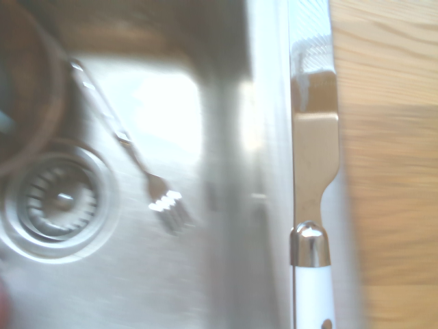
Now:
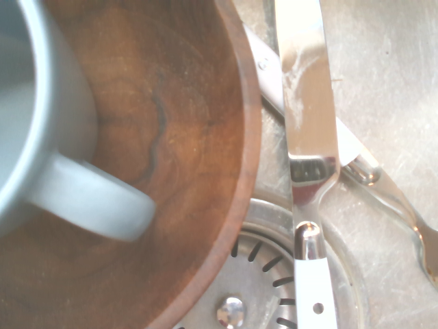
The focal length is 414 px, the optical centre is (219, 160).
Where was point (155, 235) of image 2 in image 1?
[23, 145]
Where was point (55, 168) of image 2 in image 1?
out of view
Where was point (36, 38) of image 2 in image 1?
out of view
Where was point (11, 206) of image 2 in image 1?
out of view
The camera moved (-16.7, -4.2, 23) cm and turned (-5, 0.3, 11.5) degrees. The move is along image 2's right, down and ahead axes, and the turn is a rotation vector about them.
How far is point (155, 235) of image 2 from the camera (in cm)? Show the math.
Match in image 1: (23, 145)
Lens distortion: small
With the camera's turn undone = (23, 145) rotated by (5, -0.3, -11.5) degrees = (17, 149)
Disparity in x = 17 - 155 = -138 px
Pixels from centre = 17 - 219 = -202 px
Depth = (focal length × move right - pixels from centre × move ahead) / disparity = (414 × (-16.7) - (-202) × 23) / (-138) = (-6913.8 - (-4646)) / (-138) = -2267.8 / (-138) = 16.4 cm
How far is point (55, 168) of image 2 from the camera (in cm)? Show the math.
Match in image 1: out of view, so can't triangulate
Depth by eye ≈ 9.9 cm
